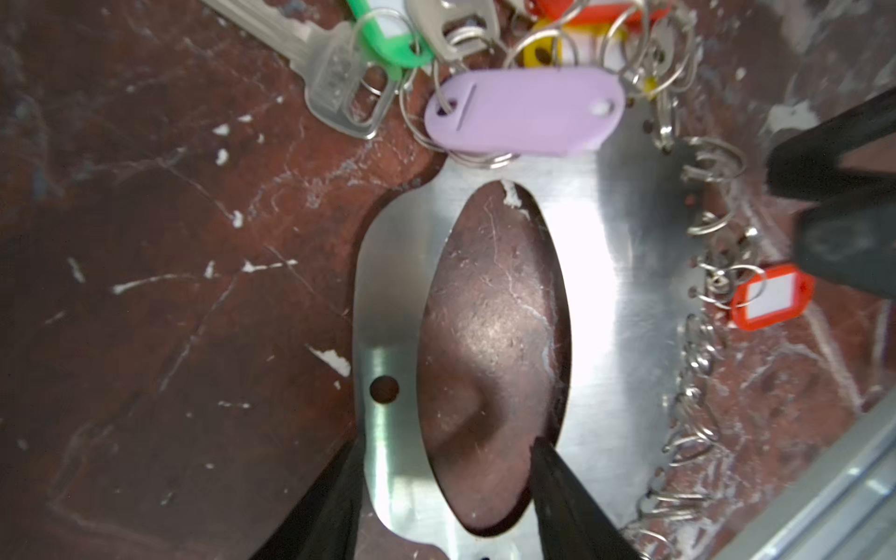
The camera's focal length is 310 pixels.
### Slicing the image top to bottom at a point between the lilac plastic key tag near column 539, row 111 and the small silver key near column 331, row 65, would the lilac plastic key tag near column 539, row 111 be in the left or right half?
Right

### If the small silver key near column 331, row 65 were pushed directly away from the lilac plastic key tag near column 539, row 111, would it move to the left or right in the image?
Left

